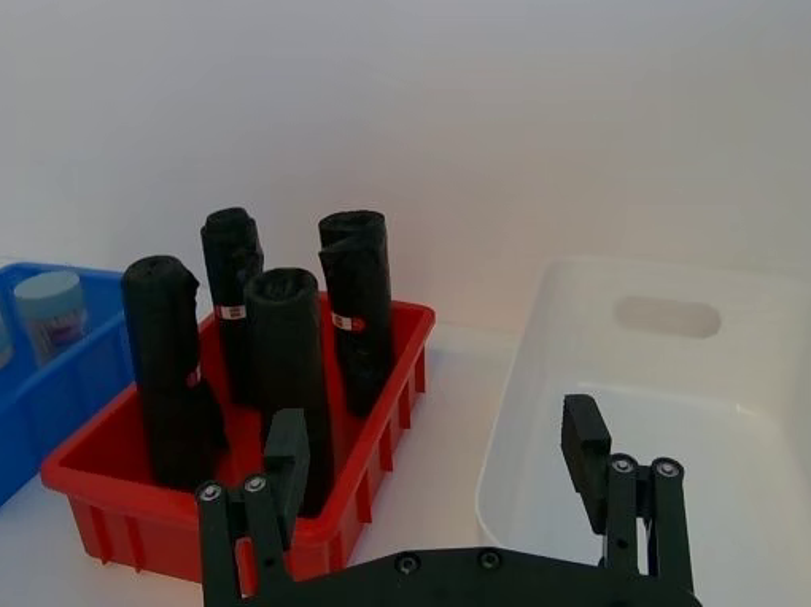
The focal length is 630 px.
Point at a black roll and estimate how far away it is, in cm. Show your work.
Pixel: (185, 428)
Opposite edges: (138, 379), (199, 368)
Span in the image = √((199 − 138)² + (379 − 368)²) = 62 px
True span ≈ 3.6 cm
Distance = focal length × true span ÷ span in the image = 630 × 3.6 ÷ 62 = 36.6 cm
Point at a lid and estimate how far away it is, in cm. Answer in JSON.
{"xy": [53, 293], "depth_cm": 51.4}
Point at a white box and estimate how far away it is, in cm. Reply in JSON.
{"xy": [721, 372], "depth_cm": 48.1}
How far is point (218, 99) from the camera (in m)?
0.605
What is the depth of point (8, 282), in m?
0.579
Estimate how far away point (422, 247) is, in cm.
60.4
